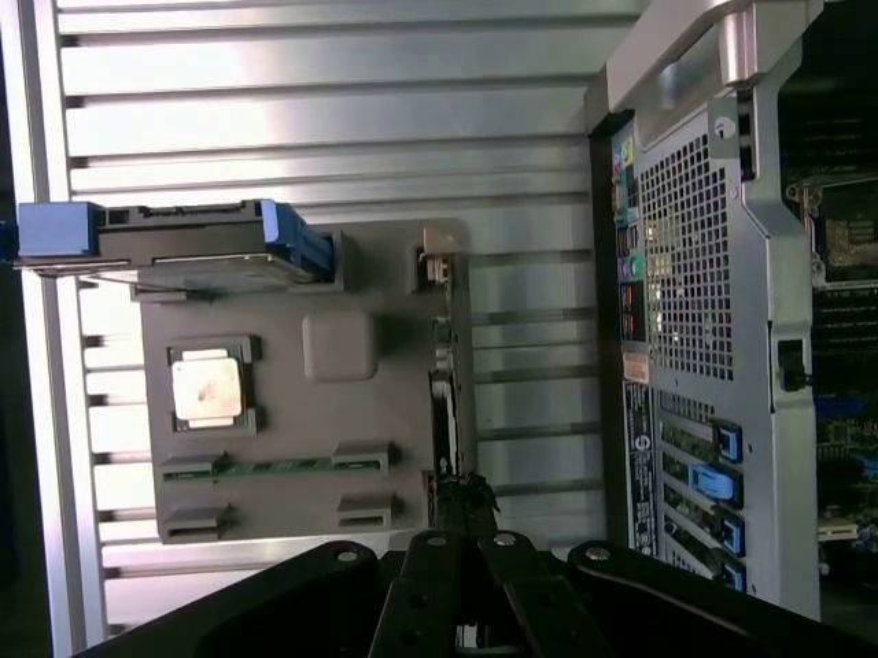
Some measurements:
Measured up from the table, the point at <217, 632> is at 29.0 cm.
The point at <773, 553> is 16.4 cm above the table.
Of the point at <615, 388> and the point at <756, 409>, the point at <756, 409> is higher.
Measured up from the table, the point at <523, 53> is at 0.0 cm.
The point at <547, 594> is 28.5 cm above the table.
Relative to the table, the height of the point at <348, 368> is 14.7 cm.
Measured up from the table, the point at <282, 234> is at 16.1 cm.
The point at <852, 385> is 1.7 cm above the table.
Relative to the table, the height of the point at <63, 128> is 0.0 cm.
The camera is 36.8 cm above the table.
